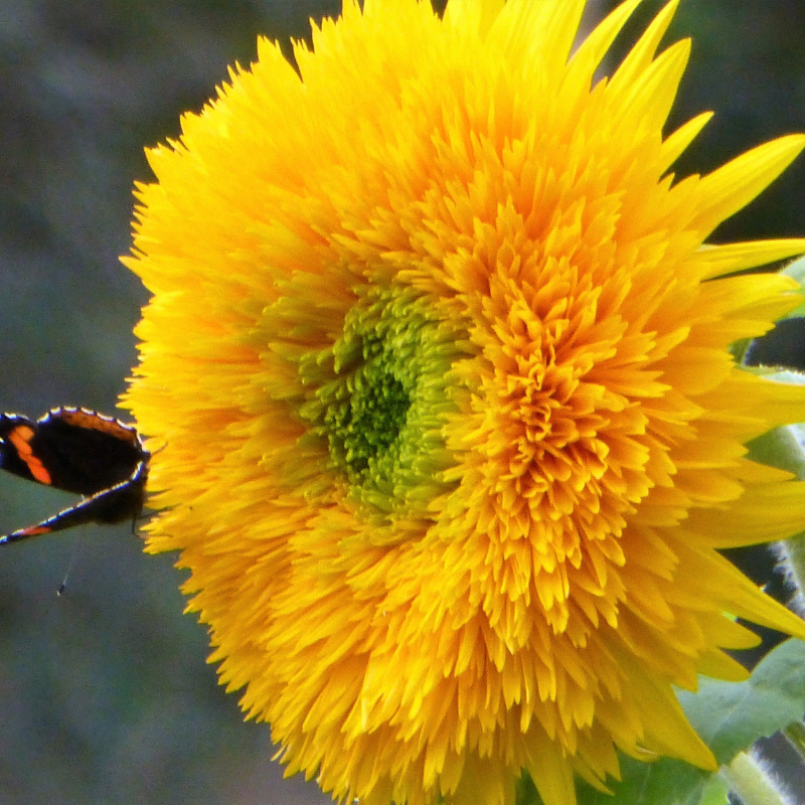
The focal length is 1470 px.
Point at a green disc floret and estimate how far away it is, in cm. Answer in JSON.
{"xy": [386, 399], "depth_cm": 25.0}
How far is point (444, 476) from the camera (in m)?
0.232
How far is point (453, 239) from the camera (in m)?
0.222
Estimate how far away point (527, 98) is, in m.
0.211
